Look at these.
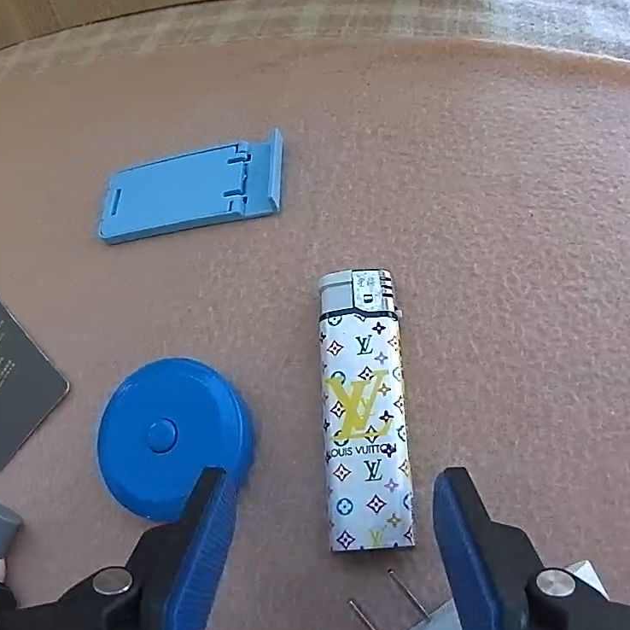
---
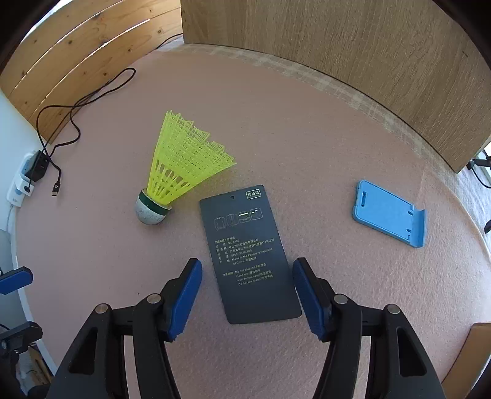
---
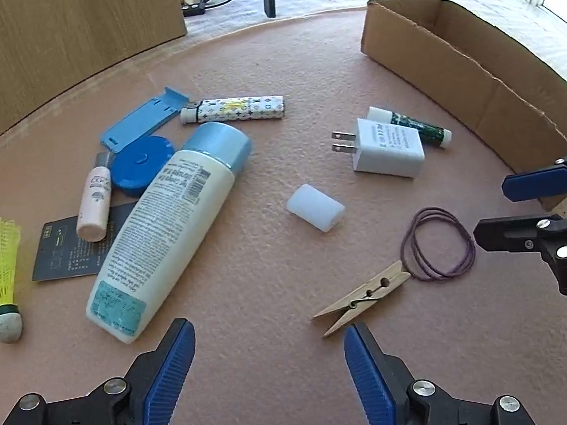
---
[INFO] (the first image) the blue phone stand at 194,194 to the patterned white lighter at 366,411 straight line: 11.1 cm
